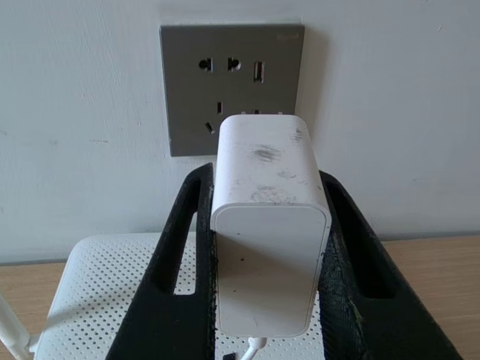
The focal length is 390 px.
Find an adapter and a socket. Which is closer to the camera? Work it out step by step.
Adapter: pixel (269, 214), depth ≈ 9.6 cm
Socket: pixel (204, 125), depth ≈ 26.1 cm
Depths: 9.6 < 26.1
Closer to the camera: adapter
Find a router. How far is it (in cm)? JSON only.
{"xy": [96, 299], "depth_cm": 26.3}
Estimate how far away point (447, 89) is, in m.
0.272
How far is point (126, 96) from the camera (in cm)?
25.3
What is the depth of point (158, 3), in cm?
22.0
